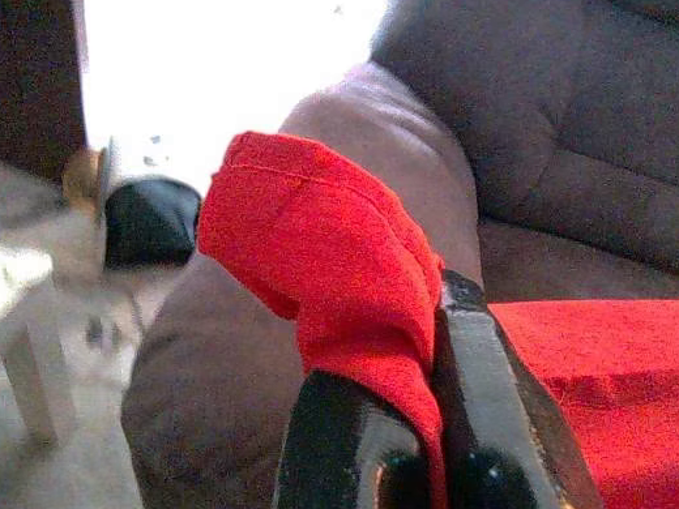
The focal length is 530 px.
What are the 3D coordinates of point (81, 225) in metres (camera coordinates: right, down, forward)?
(-0.511, -0.057, 1.076)

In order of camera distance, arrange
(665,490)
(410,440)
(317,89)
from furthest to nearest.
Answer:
(317,89) → (665,490) → (410,440)

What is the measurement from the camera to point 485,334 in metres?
0.07

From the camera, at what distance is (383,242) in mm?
69

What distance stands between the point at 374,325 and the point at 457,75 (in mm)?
656

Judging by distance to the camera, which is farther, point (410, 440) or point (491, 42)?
point (491, 42)

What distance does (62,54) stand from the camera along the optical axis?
3.065ft

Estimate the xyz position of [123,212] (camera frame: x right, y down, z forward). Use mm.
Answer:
(-367, -71, 922)

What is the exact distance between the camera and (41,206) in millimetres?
1094

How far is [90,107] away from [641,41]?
0.92m

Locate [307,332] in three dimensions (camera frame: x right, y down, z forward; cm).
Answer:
(-0.4, 1.0, 6.9)

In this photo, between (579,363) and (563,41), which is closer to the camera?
(579,363)

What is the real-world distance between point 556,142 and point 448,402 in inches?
27.69

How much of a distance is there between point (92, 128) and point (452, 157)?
2.410 ft

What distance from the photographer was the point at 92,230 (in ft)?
3.52

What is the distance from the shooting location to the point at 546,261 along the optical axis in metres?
0.66

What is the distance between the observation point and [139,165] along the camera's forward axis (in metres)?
0.91

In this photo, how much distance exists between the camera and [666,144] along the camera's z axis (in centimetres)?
68.3

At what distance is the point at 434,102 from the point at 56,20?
65.9 cm

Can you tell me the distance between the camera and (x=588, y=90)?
2.169 ft

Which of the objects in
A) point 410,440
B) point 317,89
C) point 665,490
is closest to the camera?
point 410,440

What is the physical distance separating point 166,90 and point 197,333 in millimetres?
912

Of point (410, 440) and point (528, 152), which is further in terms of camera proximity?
point (528, 152)
